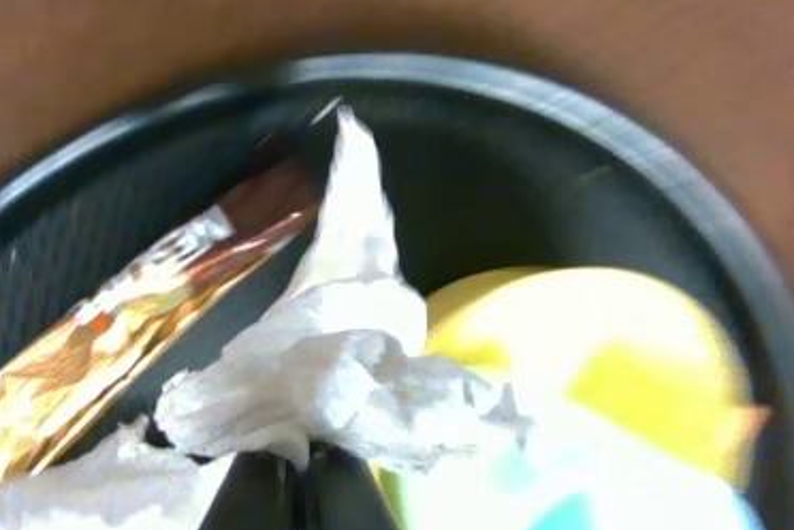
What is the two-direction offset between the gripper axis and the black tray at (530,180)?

80 mm right, 31 mm down

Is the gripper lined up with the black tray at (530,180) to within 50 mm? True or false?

False

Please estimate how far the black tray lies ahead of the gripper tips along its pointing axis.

154 mm

